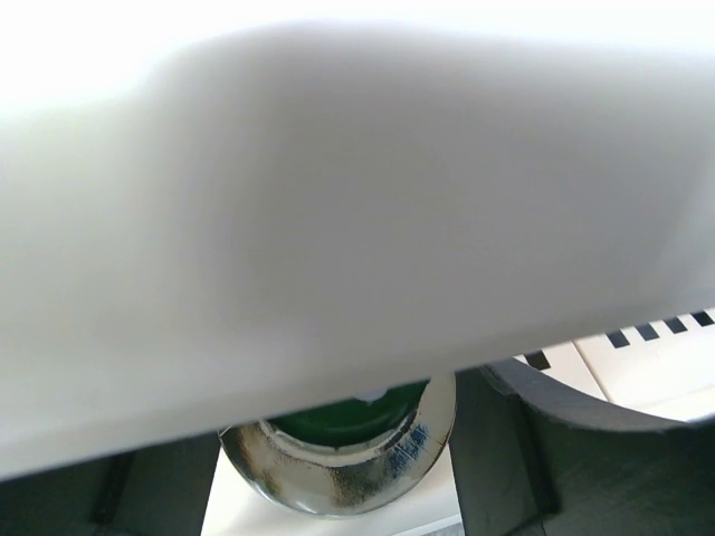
From the lens, the point at x=345, y=424 is about 11.1cm away.
From where the picture was taken, the point at x=407, y=472 is about 11.8cm away.
The Euclidean distance from the point at x=572, y=353 to the point at x=143, y=506 measures 24.4cm.
The point at x=64, y=488 has a depth from the camera of 6.0cm.
Looking through the camera, the point at x=159, y=490 is about 8.7cm away.
The camera is separated from the point at x=143, y=506 by 8.1cm.
The point at x=53, y=480 and the point at x=572, y=353 differ in depth, and the closer of them is the point at x=53, y=480.
Between the point at x=345, y=424 and the point at x=53, y=480, the distance is 6.6cm.
